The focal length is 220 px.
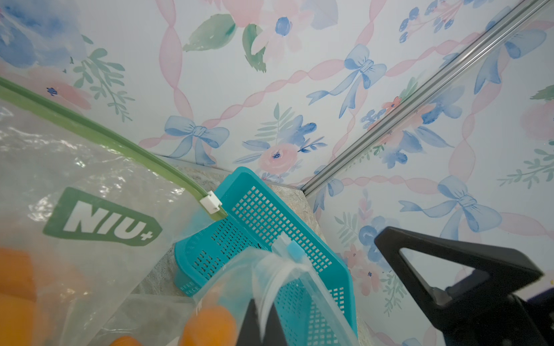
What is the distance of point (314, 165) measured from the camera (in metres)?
0.787

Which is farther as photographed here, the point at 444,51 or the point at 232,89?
the point at 444,51

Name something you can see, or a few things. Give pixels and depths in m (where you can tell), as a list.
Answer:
- pale blue slider [294, 250]
- green zip strip [85, 125]: 0.115 m

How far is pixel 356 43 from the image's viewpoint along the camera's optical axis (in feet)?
1.594

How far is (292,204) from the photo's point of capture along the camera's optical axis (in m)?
0.744

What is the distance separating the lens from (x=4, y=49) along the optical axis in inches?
10.38

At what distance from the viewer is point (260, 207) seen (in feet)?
1.662

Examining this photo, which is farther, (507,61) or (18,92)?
(507,61)

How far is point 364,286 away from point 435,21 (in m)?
0.668

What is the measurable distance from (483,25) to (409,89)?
0.185 metres

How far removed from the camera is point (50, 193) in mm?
107

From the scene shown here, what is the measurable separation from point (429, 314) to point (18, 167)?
0.817 feet

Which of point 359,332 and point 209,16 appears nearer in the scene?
point 209,16

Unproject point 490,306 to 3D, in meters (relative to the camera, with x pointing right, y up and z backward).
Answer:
(0.128, -0.076, -0.141)

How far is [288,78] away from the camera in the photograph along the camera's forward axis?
0.483m

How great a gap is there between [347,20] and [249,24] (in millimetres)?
194

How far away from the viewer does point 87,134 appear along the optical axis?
0.116 meters

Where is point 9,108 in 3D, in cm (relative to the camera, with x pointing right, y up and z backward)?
(-12.1, 2.8, -9.4)
